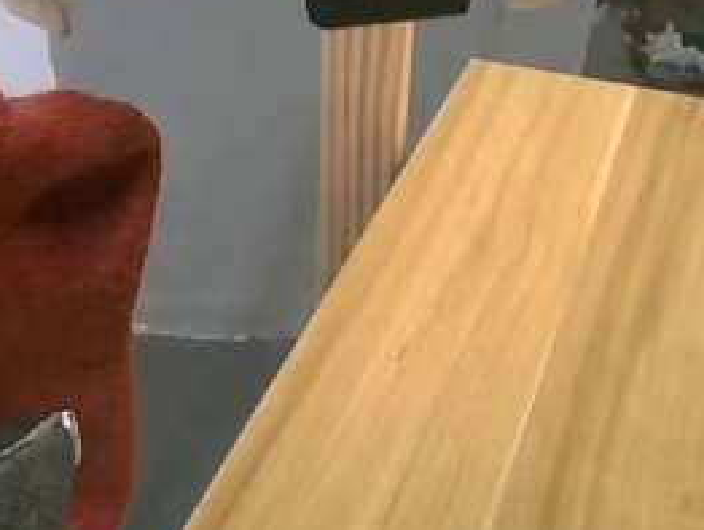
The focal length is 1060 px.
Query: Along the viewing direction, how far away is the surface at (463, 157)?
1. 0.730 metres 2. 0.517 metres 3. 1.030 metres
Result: 2
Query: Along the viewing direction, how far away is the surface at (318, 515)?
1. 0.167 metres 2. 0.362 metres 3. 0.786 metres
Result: 2
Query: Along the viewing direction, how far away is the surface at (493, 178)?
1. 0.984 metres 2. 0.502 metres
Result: 2
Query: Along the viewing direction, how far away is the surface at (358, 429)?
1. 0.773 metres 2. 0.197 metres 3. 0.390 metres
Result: 3
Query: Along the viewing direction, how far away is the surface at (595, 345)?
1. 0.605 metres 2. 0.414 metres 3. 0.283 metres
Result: 2
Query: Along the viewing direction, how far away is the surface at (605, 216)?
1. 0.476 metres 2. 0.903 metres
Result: 1
